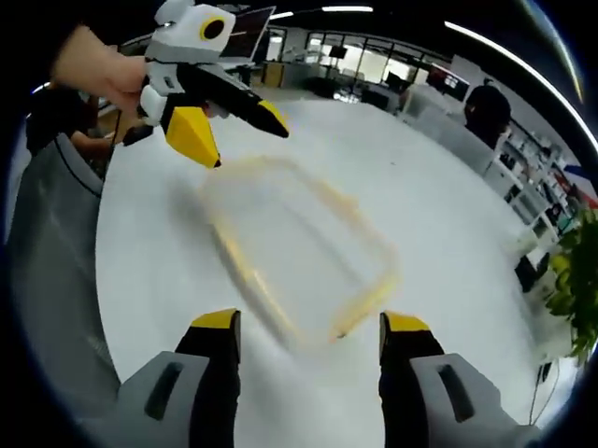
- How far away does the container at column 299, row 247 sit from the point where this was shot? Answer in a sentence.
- From where the picture was taken, the container at column 299, row 247 is about 0.224 metres away.
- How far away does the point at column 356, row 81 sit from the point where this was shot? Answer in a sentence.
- From where the picture was taken, the point at column 356, row 81 is about 4.005 metres away.
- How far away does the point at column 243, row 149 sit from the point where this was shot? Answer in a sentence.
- From where the picture was taken, the point at column 243, row 149 is about 0.346 metres away.
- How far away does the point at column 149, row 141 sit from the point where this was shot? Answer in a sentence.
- From where the picture was taken, the point at column 149, row 141 is about 0.345 metres away.
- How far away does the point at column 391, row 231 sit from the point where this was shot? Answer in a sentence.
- From where the picture was taken, the point at column 391, row 231 is about 0.268 metres away.
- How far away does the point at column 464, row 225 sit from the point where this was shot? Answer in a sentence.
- From where the picture was taken, the point at column 464, row 225 is about 0.324 metres away.
